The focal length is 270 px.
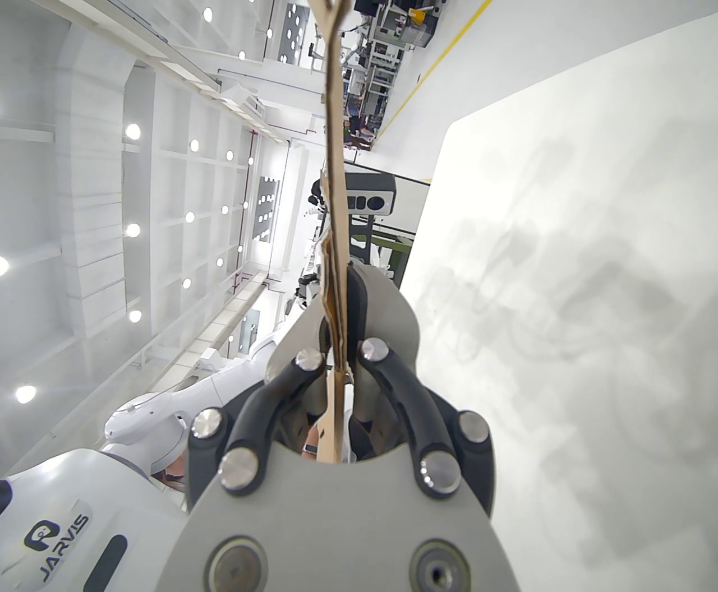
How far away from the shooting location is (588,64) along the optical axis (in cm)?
22.4

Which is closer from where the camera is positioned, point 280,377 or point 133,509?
point 280,377

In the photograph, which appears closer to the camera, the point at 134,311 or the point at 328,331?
the point at 328,331

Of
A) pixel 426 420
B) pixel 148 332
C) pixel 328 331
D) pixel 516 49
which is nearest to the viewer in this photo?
pixel 426 420

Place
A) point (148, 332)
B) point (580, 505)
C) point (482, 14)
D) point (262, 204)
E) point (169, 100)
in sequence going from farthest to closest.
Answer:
1. point (262, 204)
2. point (148, 332)
3. point (169, 100)
4. point (482, 14)
5. point (580, 505)

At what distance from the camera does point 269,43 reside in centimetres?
495.5

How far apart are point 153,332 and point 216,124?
4.174 m

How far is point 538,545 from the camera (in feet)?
0.634

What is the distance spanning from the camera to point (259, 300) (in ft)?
20.284

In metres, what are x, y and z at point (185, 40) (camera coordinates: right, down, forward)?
(-2.466, -3.525, 3.614)

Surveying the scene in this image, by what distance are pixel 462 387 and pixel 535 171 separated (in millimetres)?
279

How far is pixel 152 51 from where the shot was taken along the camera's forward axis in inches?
120.23

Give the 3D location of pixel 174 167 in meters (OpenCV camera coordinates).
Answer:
(-3.114, -1.943, 4.474)

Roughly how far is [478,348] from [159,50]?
4732 mm

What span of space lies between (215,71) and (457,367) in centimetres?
598.2

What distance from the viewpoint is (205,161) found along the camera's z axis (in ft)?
16.520

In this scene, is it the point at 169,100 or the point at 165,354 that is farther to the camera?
the point at 165,354

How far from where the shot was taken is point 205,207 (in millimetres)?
5402

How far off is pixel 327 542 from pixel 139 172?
5547mm

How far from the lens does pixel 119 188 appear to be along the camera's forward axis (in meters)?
3.841

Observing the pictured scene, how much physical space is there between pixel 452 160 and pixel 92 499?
2.462 ft

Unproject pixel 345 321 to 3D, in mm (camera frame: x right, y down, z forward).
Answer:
(-3, 16, 103)

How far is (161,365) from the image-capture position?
471.8 cm
